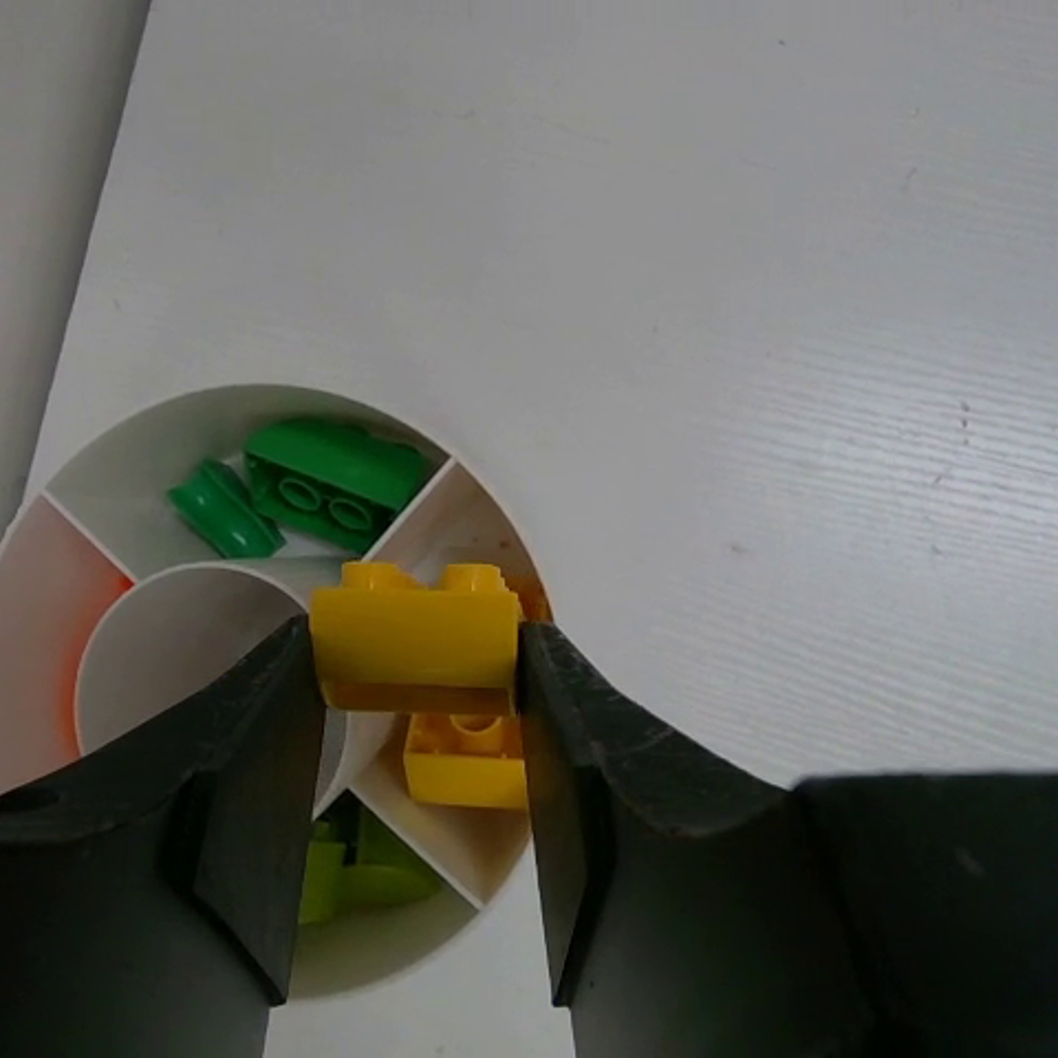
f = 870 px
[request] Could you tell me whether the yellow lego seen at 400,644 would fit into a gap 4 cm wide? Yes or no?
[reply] yes
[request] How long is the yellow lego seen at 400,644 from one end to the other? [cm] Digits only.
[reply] 3.1
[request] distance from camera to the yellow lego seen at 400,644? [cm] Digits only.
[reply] 13.2
